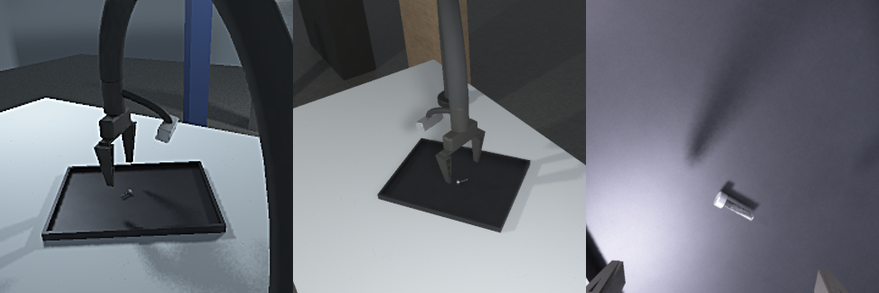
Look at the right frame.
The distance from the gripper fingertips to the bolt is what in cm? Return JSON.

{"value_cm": 4.4}

